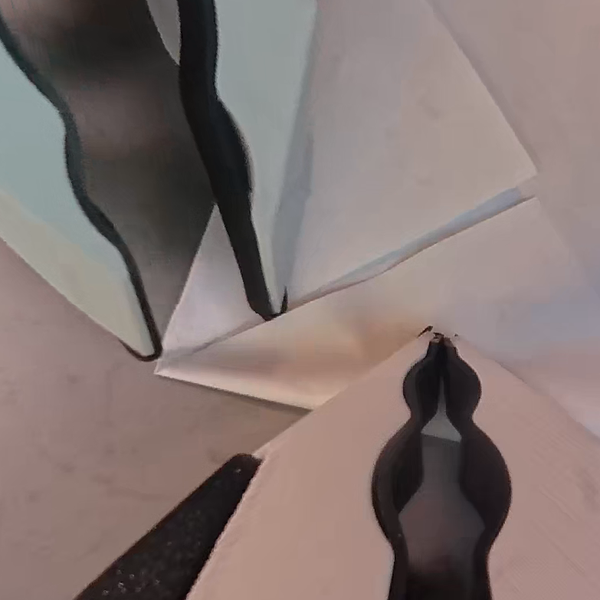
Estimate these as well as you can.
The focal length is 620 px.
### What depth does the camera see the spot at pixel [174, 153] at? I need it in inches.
Around 7 in

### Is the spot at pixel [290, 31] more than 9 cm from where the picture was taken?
Yes

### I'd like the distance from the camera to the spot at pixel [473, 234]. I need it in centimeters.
Around 16 cm

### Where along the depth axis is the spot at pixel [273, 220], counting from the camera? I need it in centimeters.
Around 14 cm

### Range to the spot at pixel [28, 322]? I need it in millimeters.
Around 158 mm

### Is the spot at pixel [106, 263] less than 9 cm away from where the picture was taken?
No

